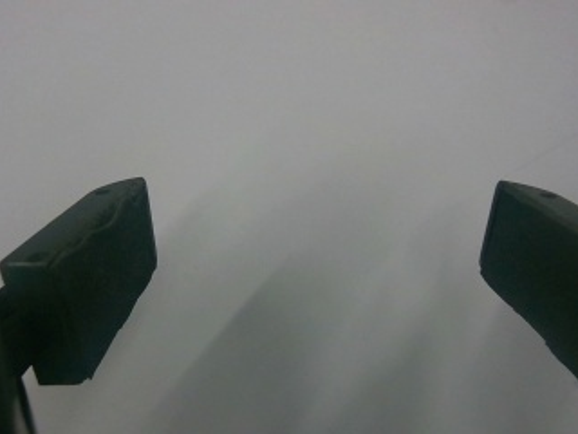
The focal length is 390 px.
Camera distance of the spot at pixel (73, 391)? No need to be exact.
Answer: Its depth is about 11cm.
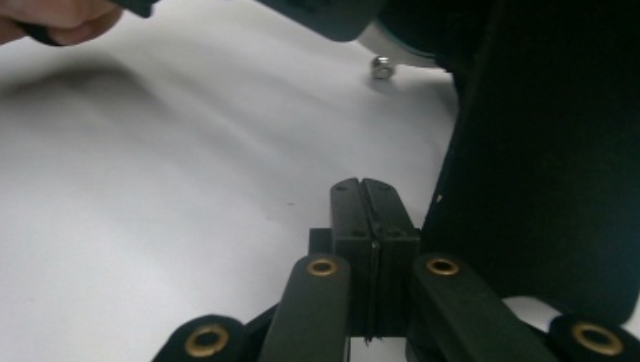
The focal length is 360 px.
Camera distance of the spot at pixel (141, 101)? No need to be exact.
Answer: Its depth is about 17cm.
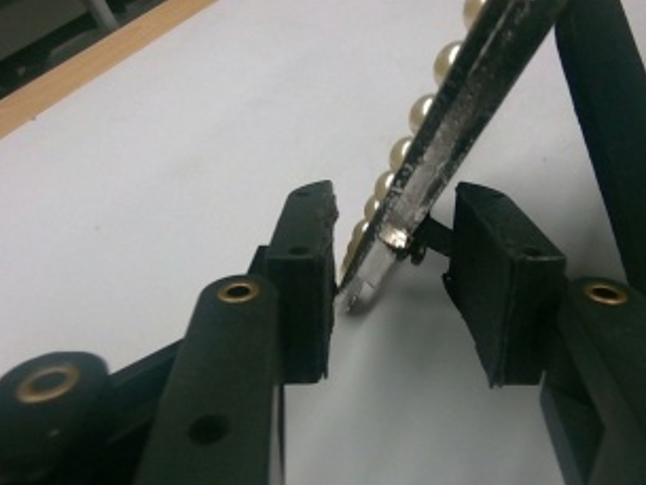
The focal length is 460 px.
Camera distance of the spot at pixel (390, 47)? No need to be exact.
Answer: Its depth is about 31cm.
